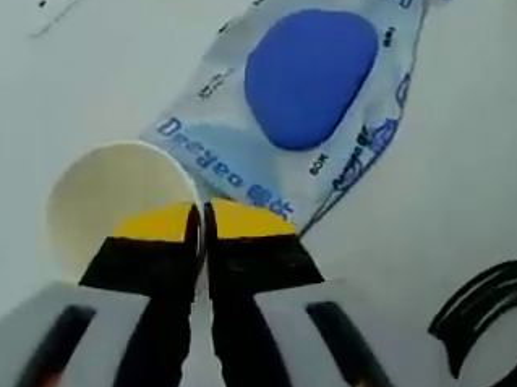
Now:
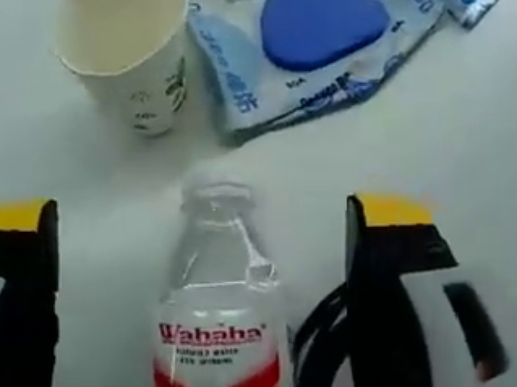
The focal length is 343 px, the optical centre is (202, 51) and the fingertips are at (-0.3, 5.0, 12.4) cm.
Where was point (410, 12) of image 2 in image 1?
[393, 12]
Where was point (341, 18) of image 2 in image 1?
[330, 57]
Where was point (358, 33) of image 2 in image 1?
[355, 69]
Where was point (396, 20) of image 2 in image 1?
[384, 30]
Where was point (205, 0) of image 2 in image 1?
[180, 109]
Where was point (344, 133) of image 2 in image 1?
[388, 194]
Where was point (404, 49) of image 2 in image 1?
[407, 65]
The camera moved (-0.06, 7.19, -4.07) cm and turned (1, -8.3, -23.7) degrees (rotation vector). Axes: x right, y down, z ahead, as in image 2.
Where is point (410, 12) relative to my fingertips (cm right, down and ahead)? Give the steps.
Same point in image 1: (393, 12)
Lens distortion: too large to triangulate
Estimated depth ≈ 23.9 cm
Right of the camera ≈ 16.9 cm
Down from the camera ≈ -3.1 cm
From the fingertips = (right, down, depth) - fingertips = (16.9, -3.1, 23.9) - (-0.3, 5.0, 12.4) = (17.2, -8.1, 11.5) cm
Between the fingers? no
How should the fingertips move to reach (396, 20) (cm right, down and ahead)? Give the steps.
Same point in image 1: (384, 30)
Lens distortion: too large to triangulate
Estimated depth ≈ 23.8 cm
Right of the camera ≈ 15.3 cm
Down from the camera ≈ -2.4 cm
From the fingertips = (right, down, depth) - fingertips = (15.3, -2.4, 23.8) - (-0.3, 5.0, 12.4) = (15.6, -7.4, 11.4) cm
Between the fingers? no
